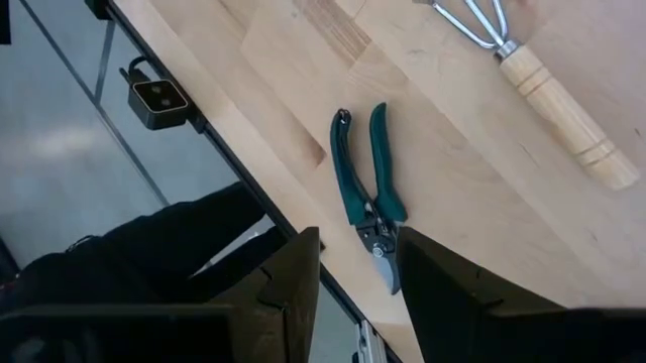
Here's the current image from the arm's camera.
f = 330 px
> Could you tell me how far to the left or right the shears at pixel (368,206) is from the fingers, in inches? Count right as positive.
1.0
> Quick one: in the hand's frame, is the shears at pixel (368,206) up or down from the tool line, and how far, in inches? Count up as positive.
-2.1
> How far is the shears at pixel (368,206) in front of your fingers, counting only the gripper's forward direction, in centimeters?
14.3
